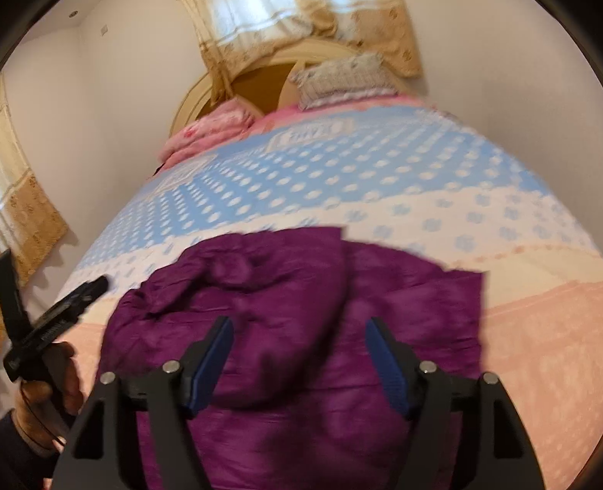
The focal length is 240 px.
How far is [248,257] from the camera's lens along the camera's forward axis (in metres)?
0.266

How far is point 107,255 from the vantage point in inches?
21.61

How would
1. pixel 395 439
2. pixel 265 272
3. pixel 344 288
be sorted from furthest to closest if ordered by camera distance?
1. pixel 265 272
2. pixel 344 288
3. pixel 395 439

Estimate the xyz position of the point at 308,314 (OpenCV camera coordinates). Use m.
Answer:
(0.006, 0.058, 0.189)

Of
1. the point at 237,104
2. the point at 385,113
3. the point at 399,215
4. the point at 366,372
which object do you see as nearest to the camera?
the point at 366,372

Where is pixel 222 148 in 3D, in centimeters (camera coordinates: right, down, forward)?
(-35.2, -44.1, 96.3)

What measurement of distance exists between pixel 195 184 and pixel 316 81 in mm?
934

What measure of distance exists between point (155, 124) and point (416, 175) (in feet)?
6.381

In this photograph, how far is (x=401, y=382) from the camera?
2.49 inches

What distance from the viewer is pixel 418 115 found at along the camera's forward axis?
0.679 m

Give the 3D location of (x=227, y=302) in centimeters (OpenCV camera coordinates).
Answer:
(-7.9, 6.2, 23.9)

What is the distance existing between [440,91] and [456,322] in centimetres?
170.3

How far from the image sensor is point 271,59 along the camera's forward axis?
1128 mm

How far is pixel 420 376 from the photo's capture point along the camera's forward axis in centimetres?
6.3

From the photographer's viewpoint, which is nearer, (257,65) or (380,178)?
(380,178)

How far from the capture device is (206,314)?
0.787 ft

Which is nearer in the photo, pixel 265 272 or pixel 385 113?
pixel 265 272

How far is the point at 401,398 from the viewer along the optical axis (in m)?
0.060

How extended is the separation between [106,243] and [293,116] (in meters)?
1.010

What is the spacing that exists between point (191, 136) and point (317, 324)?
1.272m

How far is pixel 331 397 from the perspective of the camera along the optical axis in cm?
14.5

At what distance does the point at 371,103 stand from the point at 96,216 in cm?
202.5
